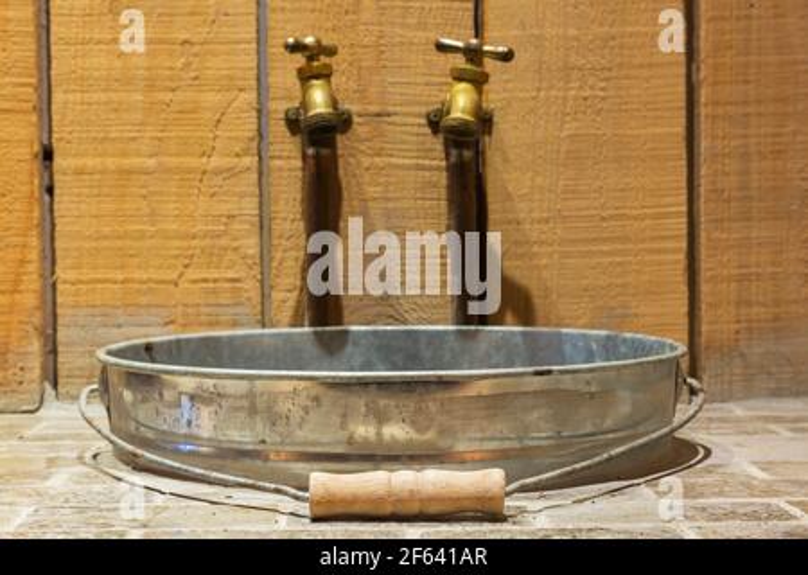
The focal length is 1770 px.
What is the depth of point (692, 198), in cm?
156.9
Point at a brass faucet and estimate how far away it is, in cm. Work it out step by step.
Position in the image: (465, 90)
Edges: (456, 139), (476, 40)
Span in the image = sqrt((476 - 456)^2 + (139 - 40)^2) = 101 px
True span ≈ 8.3 cm
Depth = focal length * true span / span in the image = 1770 * 8.3 / 101 = 145.5 cm
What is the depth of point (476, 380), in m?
1.17
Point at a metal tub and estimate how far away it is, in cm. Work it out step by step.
Position in the image: (388, 398)
Edges: (103, 398), (679, 387)
Span in the image = sqrt((679 - 103)^2 + (398 - 387)^2) = 576 px
True span ≈ 39.4 cm
Depth = focal length * true span / span in the image = 1770 * 39.4 / 576 = 121.1 cm
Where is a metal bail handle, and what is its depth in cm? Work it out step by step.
Position in the image: (403, 486)
Edges: (90, 426), (699, 410)
Span in the image = sqrt((699 - 90)^2 + (426 - 410)^2) = 609 px
True span ≈ 39.2 cm
Depth = focal length * true span / span in the image = 1770 * 39.2 / 609 = 113.9 cm
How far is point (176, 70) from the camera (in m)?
1.55
